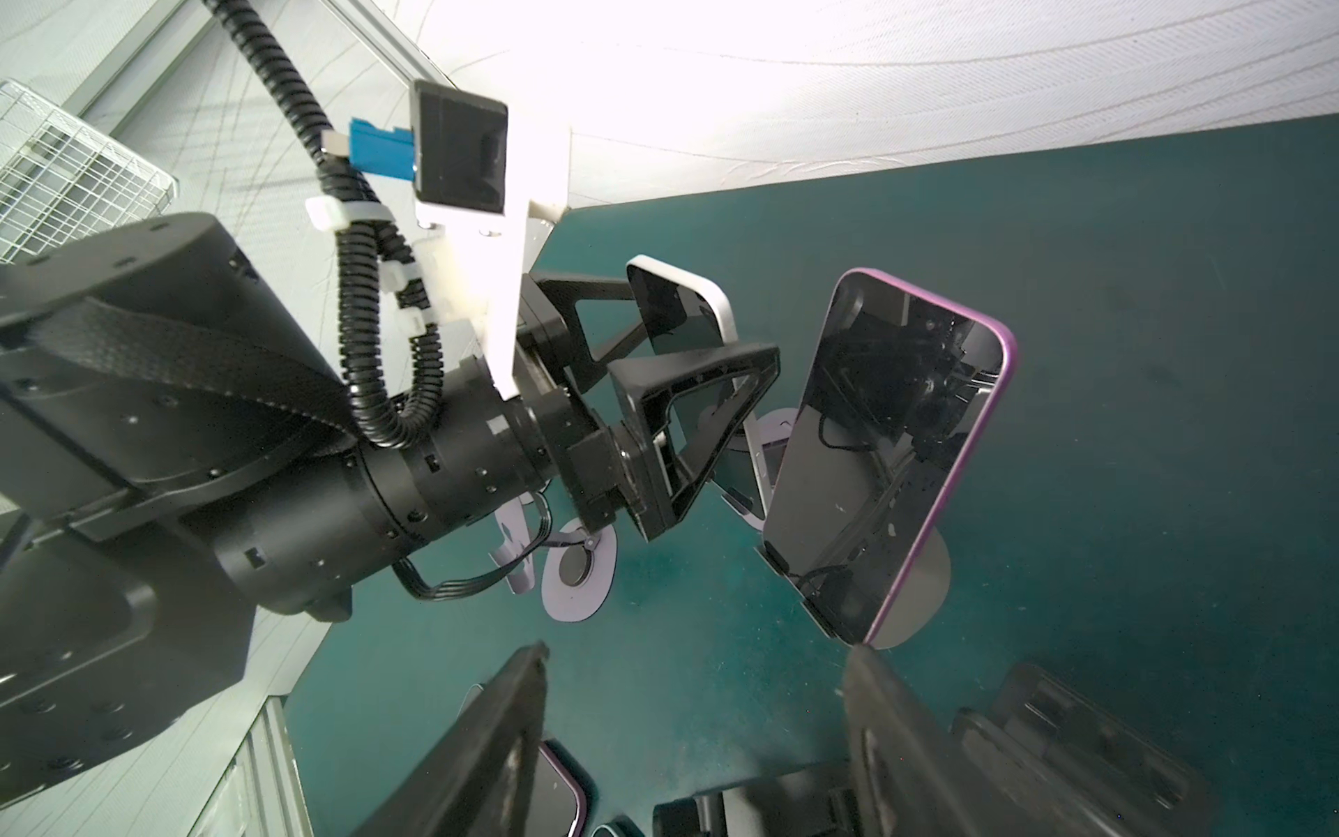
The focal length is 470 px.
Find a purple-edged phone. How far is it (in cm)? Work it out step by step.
Position in the image: (890, 450)
Endpoints: (828, 635), (937, 294)
Apparent size = sqrt((937 - 828)^2 + (635 - 294)^2) = 358 px
True size ≈ 15.0 cm
Depth = focal length * true size / apparent size = 470 * 15.0 / 358 = 19.7 cm
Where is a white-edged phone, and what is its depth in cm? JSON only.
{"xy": [712, 300], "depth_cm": 18.5}
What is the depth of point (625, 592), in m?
0.368
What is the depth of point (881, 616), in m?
0.197
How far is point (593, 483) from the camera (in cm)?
17.4
